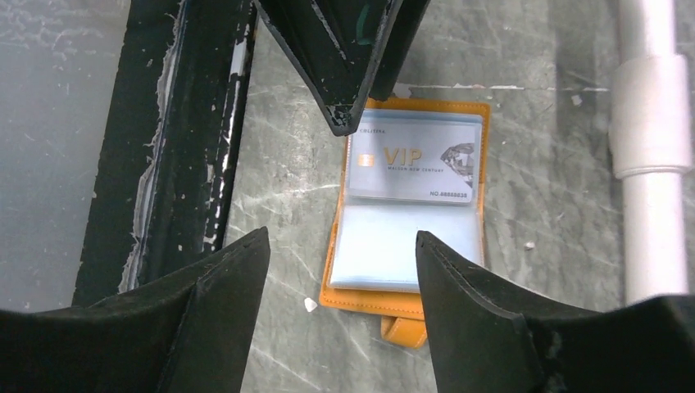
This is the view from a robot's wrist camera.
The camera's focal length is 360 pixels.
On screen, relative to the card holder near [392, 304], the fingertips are higher.
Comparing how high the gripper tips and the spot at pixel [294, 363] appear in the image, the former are higher.
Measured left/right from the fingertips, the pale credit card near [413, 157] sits 5 cm to the right.
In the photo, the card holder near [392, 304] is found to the right of the gripper.
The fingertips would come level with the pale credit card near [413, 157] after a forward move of 10 cm.
